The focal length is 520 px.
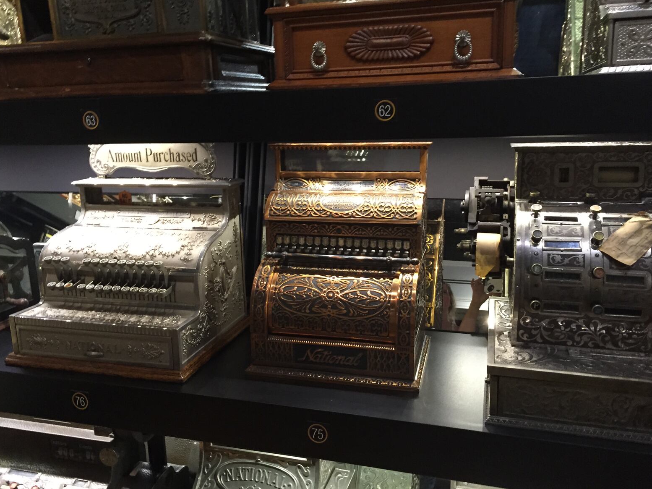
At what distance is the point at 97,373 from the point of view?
1.65 metres

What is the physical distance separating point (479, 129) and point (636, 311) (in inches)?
24.8

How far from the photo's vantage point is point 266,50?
1748mm

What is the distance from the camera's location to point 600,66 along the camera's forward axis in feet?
3.97

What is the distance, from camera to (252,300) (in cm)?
162

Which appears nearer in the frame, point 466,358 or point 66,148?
point 466,358

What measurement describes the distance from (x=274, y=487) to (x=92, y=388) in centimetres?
69

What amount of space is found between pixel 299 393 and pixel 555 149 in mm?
1033

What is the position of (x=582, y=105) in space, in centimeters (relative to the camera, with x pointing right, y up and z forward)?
(55, 30, 113)

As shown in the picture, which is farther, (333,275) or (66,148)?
(66,148)

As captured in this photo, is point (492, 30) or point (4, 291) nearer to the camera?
point (492, 30)

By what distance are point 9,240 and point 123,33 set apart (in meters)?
1.10

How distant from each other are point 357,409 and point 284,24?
107cm

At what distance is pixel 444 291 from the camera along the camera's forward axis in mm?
1951

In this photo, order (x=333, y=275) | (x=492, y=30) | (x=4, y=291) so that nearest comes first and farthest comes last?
(x=492, y=30), (x=333, y=275), (x=4, y=291)

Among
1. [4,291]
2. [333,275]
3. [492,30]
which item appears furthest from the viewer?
[4,291]

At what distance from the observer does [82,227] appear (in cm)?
188

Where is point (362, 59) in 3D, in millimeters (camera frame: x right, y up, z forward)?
(95, 483, 1362)

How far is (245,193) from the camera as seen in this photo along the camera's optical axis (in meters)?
2.17

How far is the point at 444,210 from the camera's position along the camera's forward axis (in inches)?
76.2

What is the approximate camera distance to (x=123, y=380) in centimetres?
161

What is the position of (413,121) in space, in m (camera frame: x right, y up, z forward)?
(0.21, 0.29, 1.24)

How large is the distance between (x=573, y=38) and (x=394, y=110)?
0.62 m
